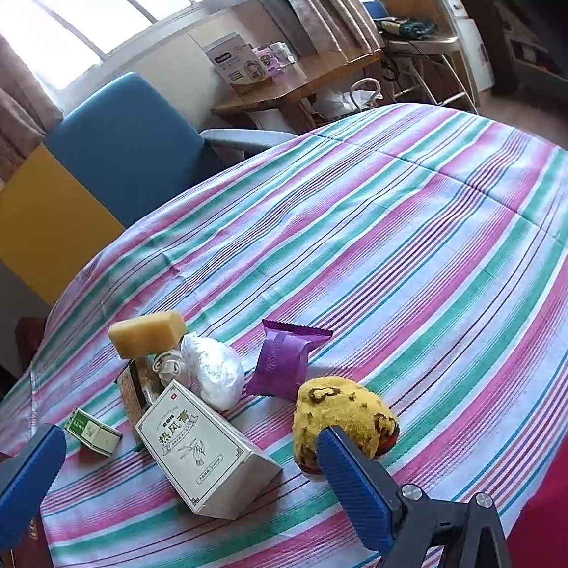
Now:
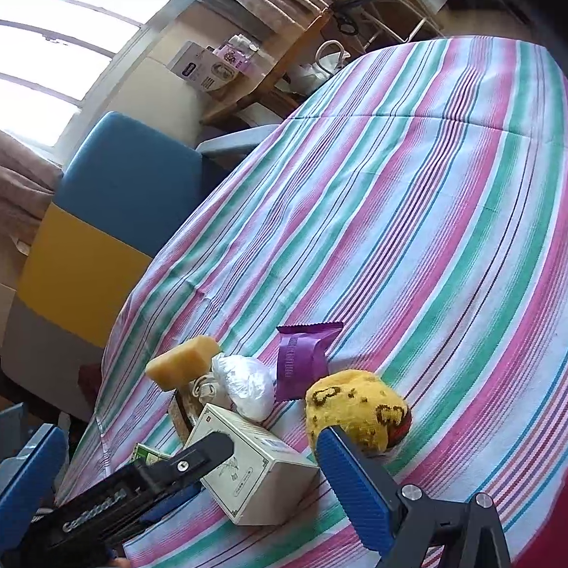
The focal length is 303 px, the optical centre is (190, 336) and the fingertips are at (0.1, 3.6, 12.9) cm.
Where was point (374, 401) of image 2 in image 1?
[373, 408]
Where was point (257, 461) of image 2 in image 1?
[229, 450]
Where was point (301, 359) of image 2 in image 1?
[287, 356]
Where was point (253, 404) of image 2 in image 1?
[222, 391]
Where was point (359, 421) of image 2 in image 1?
[358, 425]
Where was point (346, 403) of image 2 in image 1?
[347, 405]
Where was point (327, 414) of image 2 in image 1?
[324, 412]
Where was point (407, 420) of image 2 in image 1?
[396, 433]
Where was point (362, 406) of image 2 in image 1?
[362, 411]
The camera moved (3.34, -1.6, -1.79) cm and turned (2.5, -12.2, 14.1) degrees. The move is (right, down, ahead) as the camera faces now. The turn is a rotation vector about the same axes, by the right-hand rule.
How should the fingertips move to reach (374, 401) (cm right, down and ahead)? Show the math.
Same point in image 1: (373, 408)
Lens distortion: too large to triangulate
Depth ~ 11.8 cm
Right of the camera ~ 8.5 cm
Down from the camera ~ 3.0 cm
Offset = (right, down, depth) - fingertips = (8.5, 3.0, 11.8) - (0.1, 3.6, 12.9) = (8.4, -0.6, -1.1) cm
Between the fingers? no
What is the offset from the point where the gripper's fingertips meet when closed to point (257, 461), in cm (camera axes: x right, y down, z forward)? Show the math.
Same point in image 1: (229, 450)
Lens distortion: small
Without the rotation = (229, 450) rotated by (-2.5, 12.2, -14.1) degrees = (329, 451)
Disparity in x = 329 - 257 = 72 px
Pixels from centre = 329 - 190 = 139 px
Depth = (focal length * move right - pixels from centre * move ahead) / disparity = (303 * 3.34 - 139 * (-1.79)) / 72 = (1012.02 - (-248.81)) / 72 = 1260.83 / 72 = 17.5 cm
Right of the camera ~ 4.2 cm
Down from the camera ~ 7.8 cm
Offset = (right, down, depth) - fingertips = (4.2, 7.8, 17.5) - (0.1, 3.6, 12.9) = (4.1, 4.2, 4.6) cm
Between the fingers? no
